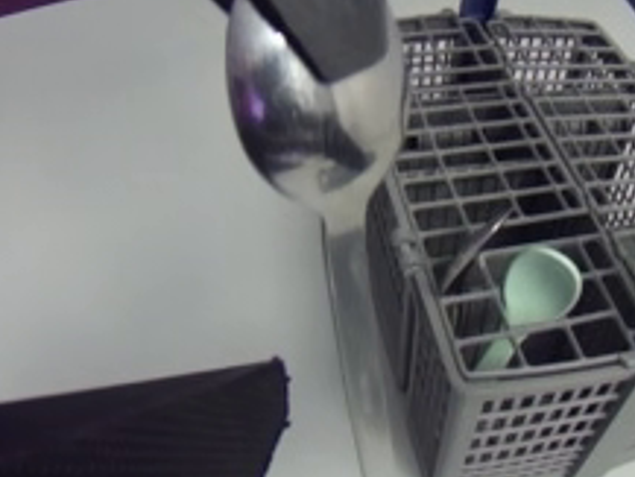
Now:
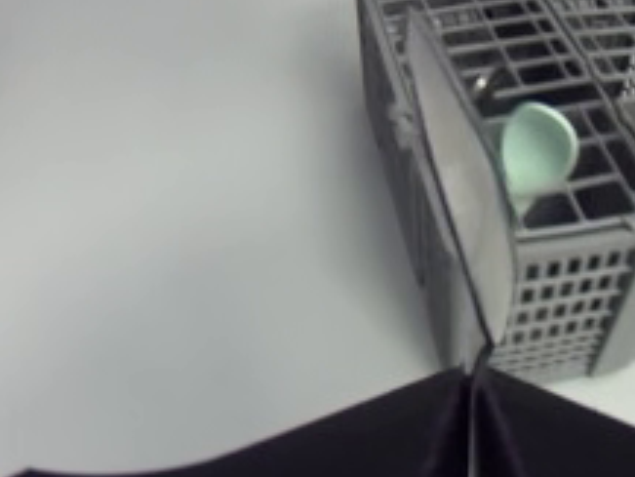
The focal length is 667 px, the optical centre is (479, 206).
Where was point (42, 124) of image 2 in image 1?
[18, 191]
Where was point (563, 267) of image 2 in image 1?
[556, 397]
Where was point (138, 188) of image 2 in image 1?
[116, 271]
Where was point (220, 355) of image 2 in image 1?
hidden
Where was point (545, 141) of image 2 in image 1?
[550, 282]
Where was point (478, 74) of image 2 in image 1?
[479, 201]
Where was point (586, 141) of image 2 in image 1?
[585, 278]
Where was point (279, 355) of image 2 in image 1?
hidden
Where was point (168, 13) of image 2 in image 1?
[149, 86]
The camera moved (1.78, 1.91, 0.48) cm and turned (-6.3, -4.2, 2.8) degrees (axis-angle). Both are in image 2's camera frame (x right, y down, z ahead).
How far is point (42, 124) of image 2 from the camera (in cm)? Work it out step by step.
In image 1: (18, 191)
Lens distortion: too large to triangulate
Depth by eye ≈ 39.0 cm
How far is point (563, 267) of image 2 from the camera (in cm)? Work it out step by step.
In image 1: (556, 397)
Lens distortion: too large to triangulate
Depth by eye ≈ 21.3 cm
